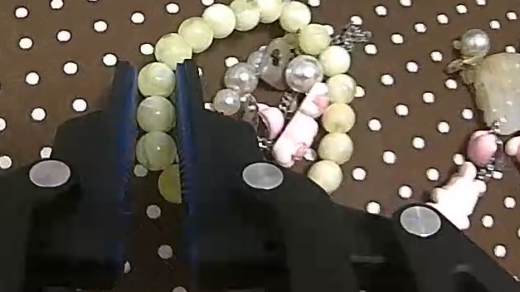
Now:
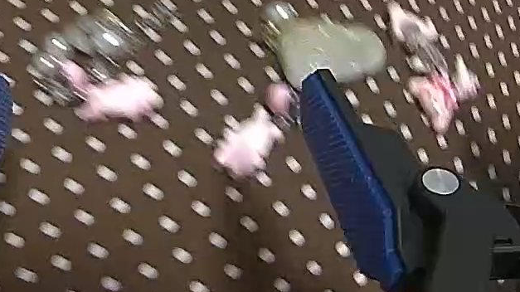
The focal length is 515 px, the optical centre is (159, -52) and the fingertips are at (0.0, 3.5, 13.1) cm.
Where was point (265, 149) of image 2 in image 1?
[470, 208]
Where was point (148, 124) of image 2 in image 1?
[344, 175]
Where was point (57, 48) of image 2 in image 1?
[242, 76]
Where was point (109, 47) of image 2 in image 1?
[300, 79]
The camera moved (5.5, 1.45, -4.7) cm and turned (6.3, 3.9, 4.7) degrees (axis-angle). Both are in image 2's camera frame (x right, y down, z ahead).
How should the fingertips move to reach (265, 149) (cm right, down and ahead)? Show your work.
Match in image 1: (470, 208)
Lens distortion: too large to triangulate
Depth by eye ≈ 16.4 cm
Right of the camera ≈ 3.6 cm
Down from the camera ≈ 6.9 cm
Offset = (right, down, depth) − fingertips = (3.6, 6.9, 16.4) − (0.0, 3.5, 13.1) = (3.6, 3.4, 3.3) cm
Between the fingers? no
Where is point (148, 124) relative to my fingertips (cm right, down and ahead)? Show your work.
Match in image 1: (344, 175)
Lens distortion: too large to triangulate
Depth by eye ≈ 17.3 cm
Right of the camera ≈ -0.4 cm
Down from the camera ≈ 6.2 cm
Offset = (right, down, depth) − fingertips = (-0.4, 6.2, 17.3) − (0.0, 3.5, 13.1) = (-0.4, 2.7, 4.2) cm
Between the fingers? no
